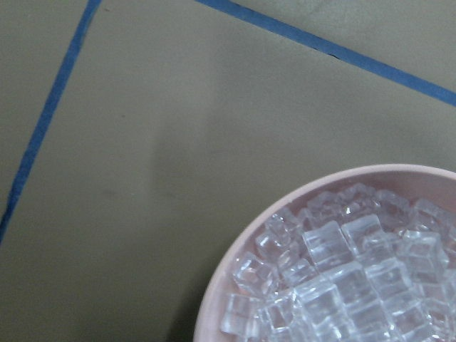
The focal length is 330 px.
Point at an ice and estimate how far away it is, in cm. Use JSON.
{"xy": [330, 252], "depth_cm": 20.6}
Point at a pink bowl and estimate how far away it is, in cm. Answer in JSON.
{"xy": [412, 181], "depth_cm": 18.4}
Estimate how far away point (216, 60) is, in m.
0.262
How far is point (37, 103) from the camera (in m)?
0.264
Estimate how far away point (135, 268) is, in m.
0.265
